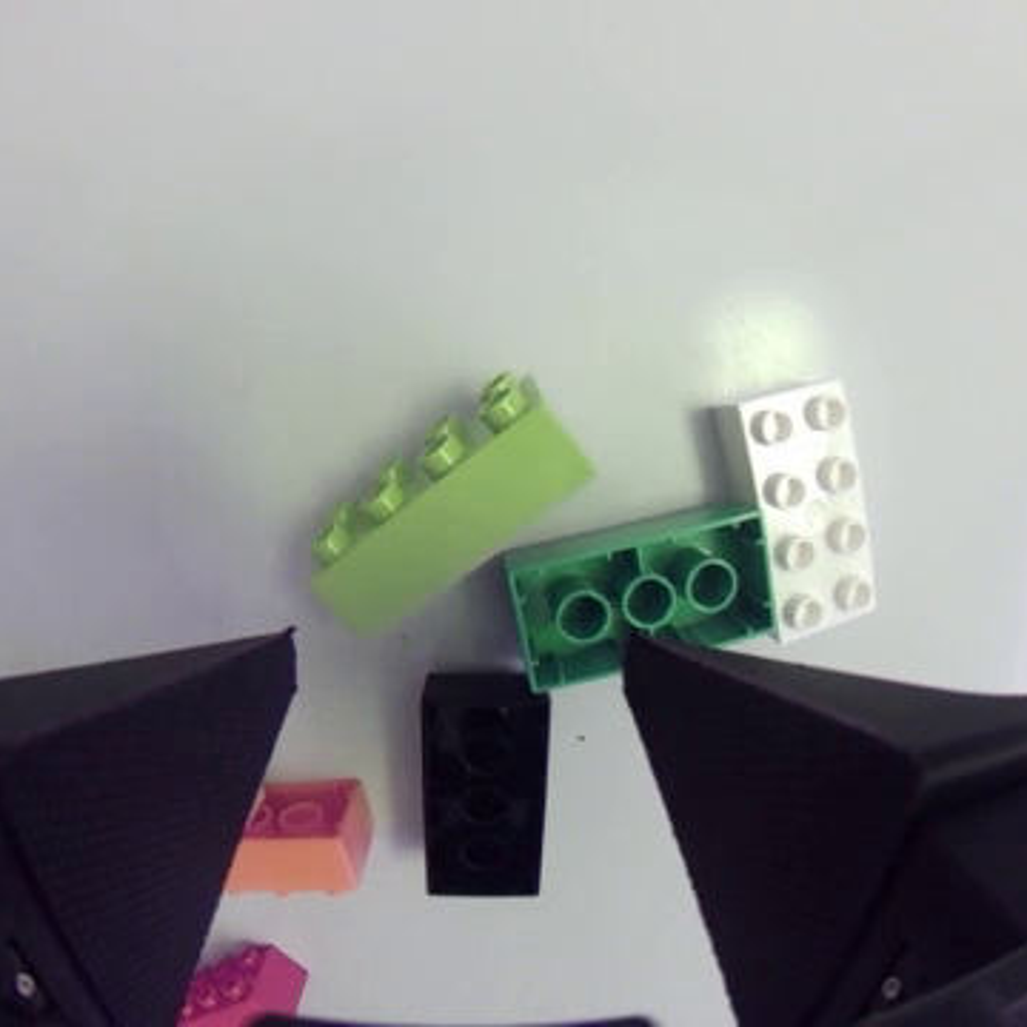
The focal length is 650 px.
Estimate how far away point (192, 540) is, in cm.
17.0
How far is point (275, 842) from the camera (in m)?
0.144
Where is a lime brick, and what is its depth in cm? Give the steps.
Location: (452, 503)
Edge pixels: (321, 599), (556, 418)
Size in the image = sqrt((556 - 321)^2 + (599 - 418)^2) = 297 px
Actual size ≈ 6.5 cm
Distance = focal length * actual size / size in the image = 650 * 6.5 / 297 = 14.2 cm
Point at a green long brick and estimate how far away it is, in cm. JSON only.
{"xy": [651, 594], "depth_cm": 15.1}
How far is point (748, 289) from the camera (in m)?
0.161
